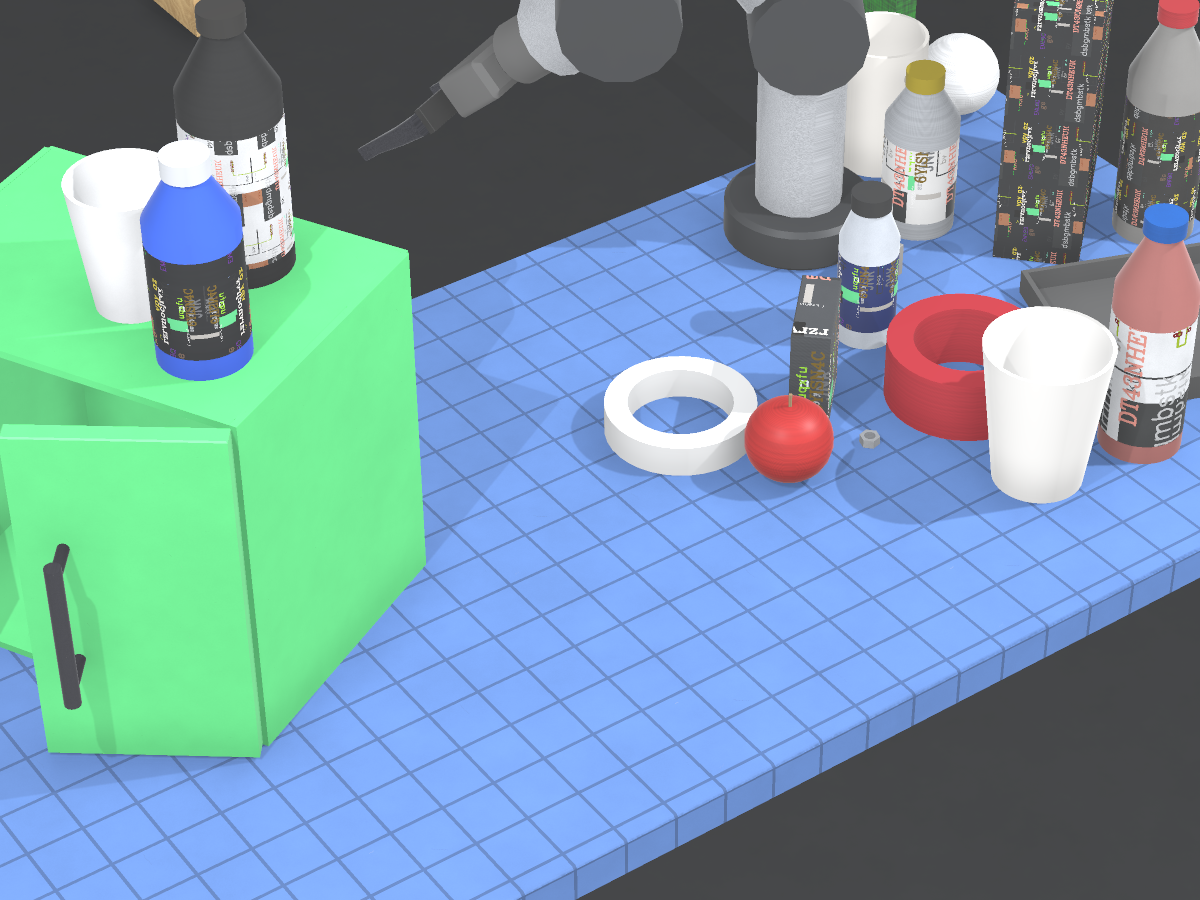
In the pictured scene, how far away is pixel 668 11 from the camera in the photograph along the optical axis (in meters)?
2.144

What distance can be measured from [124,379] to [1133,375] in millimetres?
717

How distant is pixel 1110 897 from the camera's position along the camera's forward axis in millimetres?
3128

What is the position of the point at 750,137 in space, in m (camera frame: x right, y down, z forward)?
(0.206, -0.427, 4.254)

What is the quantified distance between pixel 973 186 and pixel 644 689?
648mm

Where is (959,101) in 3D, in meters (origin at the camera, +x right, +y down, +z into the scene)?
(0.292, -0.283, 2.527)

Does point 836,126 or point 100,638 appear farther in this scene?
point 836,126

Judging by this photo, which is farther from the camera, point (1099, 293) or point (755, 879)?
point (755, 879)

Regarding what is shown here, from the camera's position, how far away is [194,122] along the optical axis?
186.0cm

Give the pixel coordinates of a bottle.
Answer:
(240, 133)

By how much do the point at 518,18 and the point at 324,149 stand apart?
205.0cm

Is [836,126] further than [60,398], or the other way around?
[836,126]

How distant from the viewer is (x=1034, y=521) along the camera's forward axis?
7.043 feet

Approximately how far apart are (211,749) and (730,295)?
24.04 inches

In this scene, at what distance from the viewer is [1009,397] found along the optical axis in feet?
6.907

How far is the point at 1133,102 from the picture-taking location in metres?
2.349

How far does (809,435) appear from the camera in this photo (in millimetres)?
2146

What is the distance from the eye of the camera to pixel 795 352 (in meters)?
2.179
